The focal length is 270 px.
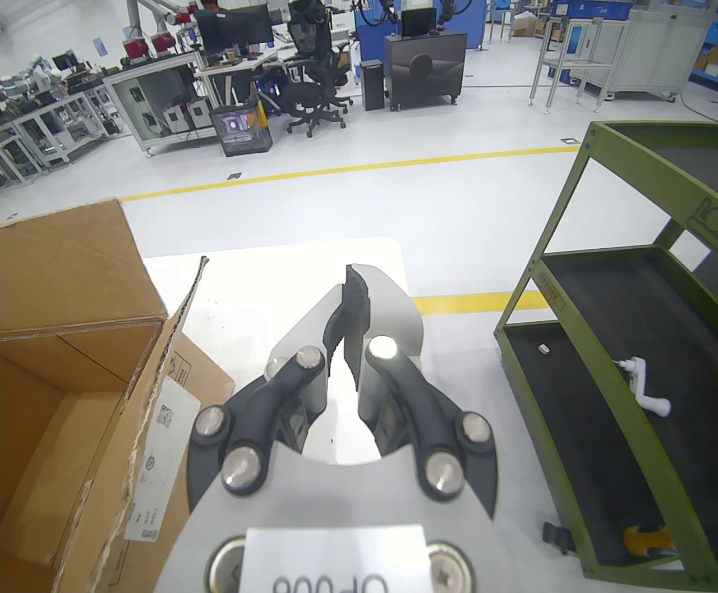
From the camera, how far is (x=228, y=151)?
273.0cm

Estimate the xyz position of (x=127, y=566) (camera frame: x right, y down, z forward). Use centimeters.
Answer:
(-17.2, 22.0, 19.0)

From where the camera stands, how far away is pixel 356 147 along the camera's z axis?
2.501m

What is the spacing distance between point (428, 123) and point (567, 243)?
2.051m

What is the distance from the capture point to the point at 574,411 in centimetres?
72.3

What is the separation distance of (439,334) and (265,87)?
12.349 feet

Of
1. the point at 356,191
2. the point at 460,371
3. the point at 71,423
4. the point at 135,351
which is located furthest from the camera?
the point at 356,191

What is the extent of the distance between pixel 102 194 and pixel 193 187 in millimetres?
1091

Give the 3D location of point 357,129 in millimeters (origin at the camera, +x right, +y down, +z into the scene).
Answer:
(109, -1713, 2844)

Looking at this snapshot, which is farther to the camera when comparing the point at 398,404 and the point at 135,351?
the point at 135,351

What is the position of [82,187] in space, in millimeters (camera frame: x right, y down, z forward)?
(-2903, -1120, 2820)

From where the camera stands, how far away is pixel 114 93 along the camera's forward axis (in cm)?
270.0

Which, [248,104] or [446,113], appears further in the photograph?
[446,113]

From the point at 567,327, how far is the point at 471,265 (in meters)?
0.785

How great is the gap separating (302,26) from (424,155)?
78.94 inches

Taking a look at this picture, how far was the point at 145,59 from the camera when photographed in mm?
2759

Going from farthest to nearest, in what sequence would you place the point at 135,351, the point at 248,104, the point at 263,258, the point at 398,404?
the point at 248,104 > the point at 263,258 > the point at 135,351 > the point at 398,404

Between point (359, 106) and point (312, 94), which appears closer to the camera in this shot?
point (312, 94)

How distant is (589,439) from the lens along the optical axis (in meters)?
0.670

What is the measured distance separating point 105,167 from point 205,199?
220.2 centimetres

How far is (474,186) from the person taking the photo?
5.964 feet

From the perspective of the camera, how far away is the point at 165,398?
258 mm

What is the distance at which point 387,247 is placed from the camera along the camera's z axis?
54.7 centimetres
